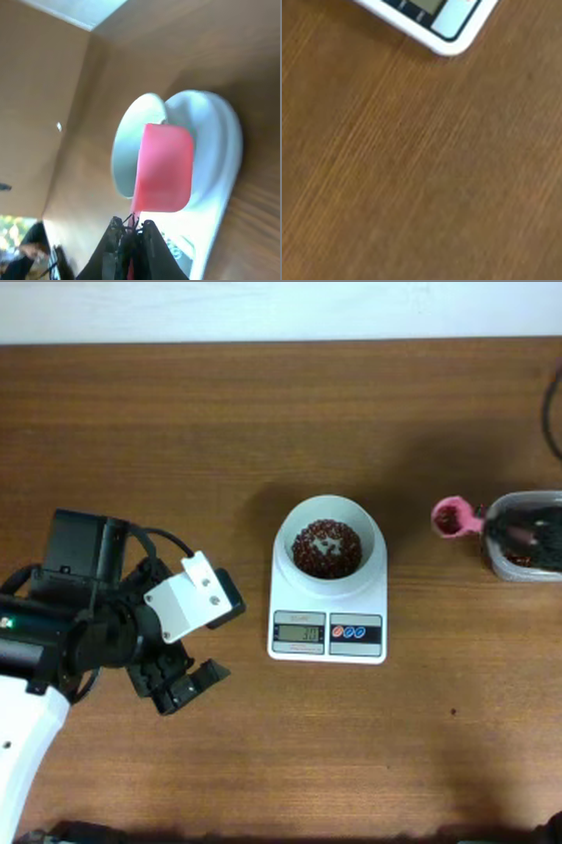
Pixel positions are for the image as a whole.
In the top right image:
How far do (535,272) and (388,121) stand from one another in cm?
10.6

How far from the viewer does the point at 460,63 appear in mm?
290

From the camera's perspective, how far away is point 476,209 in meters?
0.29

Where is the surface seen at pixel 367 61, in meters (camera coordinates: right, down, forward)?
(-0.028, -0.041, 0.292)

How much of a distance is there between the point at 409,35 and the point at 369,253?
0.363 feet

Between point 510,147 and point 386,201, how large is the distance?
6.9cm

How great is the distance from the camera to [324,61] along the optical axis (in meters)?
0.29

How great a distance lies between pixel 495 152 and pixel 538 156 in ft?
0.07

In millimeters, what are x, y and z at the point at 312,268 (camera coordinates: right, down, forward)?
(-54, 63, 293)

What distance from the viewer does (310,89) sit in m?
0.29

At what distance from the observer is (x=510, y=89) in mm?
289

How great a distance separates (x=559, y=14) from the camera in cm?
28.8

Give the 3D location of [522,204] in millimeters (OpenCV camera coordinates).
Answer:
(52, 32, 289)

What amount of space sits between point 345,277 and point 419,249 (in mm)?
39

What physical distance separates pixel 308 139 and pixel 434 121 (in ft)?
0.21

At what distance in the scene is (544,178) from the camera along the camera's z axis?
11.35 inches

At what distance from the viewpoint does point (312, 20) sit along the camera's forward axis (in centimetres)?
29.3

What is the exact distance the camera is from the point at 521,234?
289 mm
